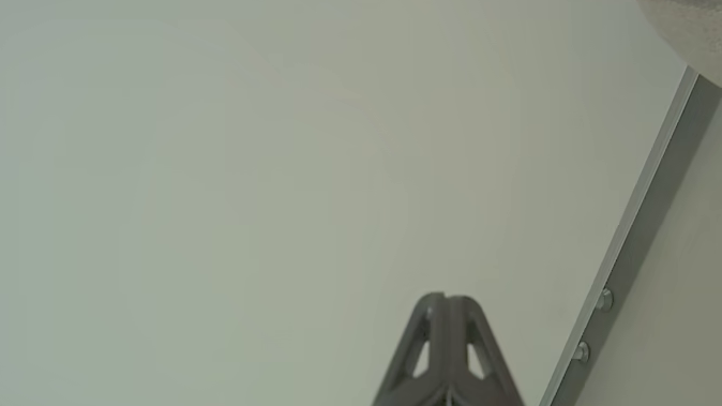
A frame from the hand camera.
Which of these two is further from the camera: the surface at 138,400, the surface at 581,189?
surface at 138,400
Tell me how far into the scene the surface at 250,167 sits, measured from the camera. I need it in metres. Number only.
0.649
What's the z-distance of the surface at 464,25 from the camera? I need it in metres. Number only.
0.593
